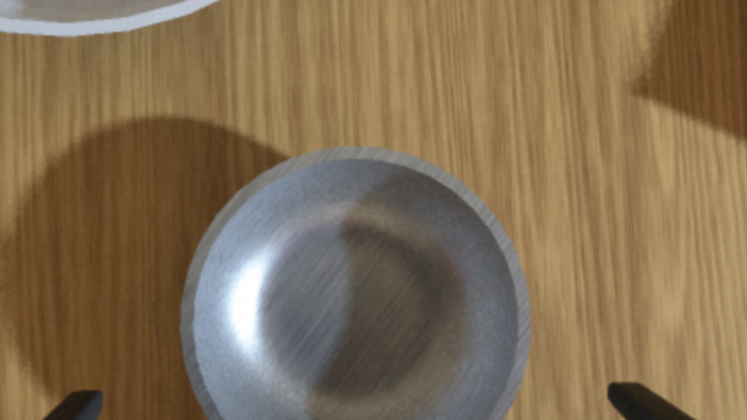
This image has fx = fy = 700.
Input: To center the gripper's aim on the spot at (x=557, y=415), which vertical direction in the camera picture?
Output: down
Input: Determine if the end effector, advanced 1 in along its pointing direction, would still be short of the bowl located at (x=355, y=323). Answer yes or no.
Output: yes
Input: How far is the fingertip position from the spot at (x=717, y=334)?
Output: 4.7 in
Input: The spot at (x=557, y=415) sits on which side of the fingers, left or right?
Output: right
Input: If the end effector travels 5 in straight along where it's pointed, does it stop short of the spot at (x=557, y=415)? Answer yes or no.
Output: no
